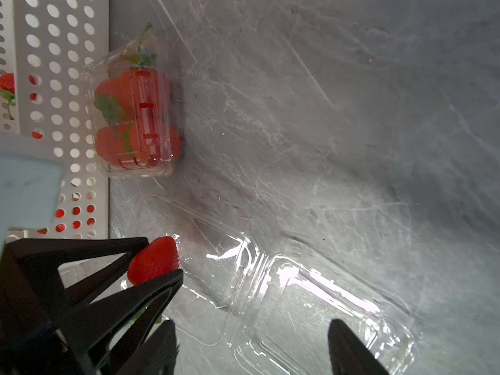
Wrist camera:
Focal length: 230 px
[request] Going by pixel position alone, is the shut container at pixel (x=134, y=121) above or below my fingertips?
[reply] above
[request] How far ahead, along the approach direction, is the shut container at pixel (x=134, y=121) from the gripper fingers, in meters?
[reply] 0.133m
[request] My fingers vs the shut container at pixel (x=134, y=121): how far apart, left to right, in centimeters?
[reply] 9.9cm to the left
